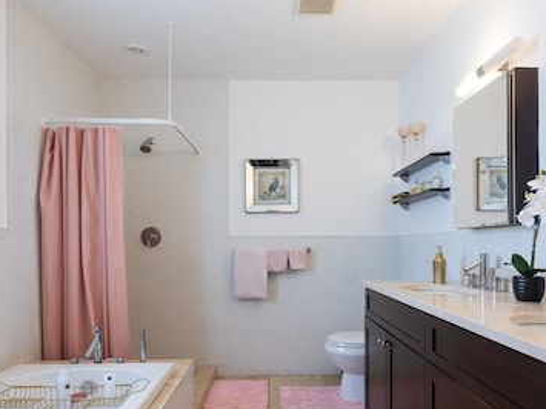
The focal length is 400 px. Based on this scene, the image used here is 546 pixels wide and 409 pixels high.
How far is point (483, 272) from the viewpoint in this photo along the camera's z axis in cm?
184

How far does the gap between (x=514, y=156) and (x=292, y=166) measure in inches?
71.0

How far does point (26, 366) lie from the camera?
6.52 ft

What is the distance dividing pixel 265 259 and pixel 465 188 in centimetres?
153

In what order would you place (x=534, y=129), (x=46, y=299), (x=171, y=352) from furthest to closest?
(x=171, y=352) > (x=46, y=299) > (x=534, y=129)

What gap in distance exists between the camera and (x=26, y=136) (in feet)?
7.63

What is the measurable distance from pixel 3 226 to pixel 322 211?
2.09 m

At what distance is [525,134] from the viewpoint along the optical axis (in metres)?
1.61

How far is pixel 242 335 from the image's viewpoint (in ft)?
10.1

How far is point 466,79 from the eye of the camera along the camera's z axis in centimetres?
211

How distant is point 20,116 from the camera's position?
2281mm

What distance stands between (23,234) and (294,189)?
6.01ft

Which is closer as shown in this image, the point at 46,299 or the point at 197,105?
the point at 46,299

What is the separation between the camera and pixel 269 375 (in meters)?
3.04

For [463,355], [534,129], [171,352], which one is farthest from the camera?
[171,352]

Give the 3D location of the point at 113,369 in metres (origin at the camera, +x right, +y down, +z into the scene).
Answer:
(-0.82, 0.86, 2.01)

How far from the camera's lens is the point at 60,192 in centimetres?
244

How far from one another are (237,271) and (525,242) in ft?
6.48

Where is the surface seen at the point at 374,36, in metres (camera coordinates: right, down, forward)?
(0.63, -1.02, 2.61)

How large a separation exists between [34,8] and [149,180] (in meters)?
1.26

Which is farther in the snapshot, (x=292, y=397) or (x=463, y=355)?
(x=292, y=397)

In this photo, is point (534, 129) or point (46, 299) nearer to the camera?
point (534, 129)

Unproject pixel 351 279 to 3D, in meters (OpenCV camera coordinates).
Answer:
(0.63, 0.61, 3.16)
